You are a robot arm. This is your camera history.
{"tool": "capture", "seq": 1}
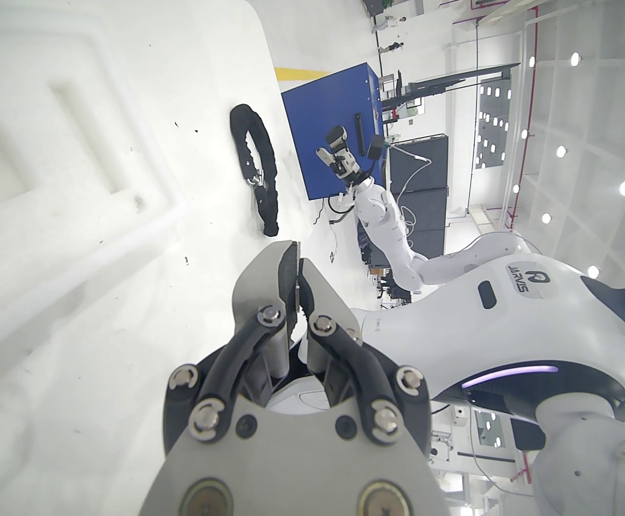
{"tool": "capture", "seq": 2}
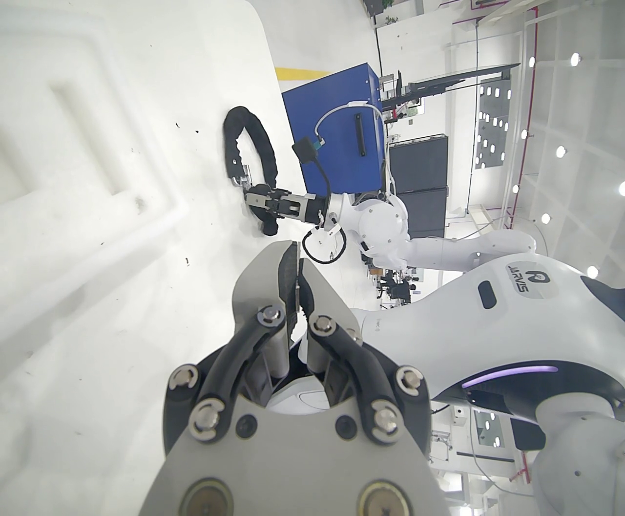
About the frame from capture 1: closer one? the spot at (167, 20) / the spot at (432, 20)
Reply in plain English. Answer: The spot at (167, 20) is closest.
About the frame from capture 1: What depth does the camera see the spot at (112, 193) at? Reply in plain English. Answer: 21.1 cm.
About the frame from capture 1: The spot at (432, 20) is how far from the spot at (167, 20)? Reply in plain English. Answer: Close to 760.0 cm.
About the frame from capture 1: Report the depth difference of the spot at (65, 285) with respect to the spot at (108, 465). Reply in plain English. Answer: -4.1 cm, approximately.
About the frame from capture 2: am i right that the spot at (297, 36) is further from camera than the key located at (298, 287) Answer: yes
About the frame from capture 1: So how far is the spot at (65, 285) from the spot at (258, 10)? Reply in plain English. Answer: The distance is about 243.1 cm.
